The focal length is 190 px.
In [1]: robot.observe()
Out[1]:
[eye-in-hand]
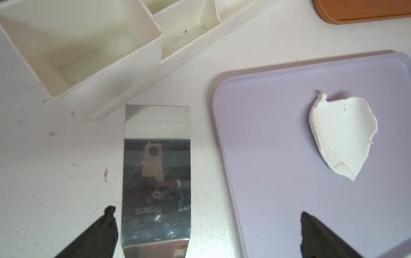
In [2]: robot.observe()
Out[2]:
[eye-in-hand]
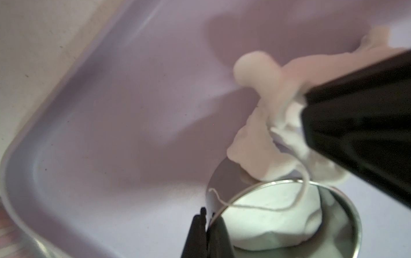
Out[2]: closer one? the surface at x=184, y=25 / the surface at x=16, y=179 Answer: surface at x=184, y=25
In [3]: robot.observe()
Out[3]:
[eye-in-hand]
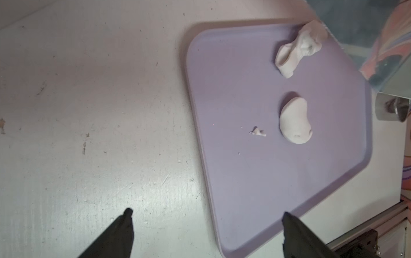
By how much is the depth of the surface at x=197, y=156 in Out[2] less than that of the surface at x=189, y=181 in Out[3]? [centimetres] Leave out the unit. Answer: 11.0
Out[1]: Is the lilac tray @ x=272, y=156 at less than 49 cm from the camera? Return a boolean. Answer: True
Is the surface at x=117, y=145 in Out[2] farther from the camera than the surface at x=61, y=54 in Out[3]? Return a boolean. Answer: False
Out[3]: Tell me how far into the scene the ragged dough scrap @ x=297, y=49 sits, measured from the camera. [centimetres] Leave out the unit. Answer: 26.1
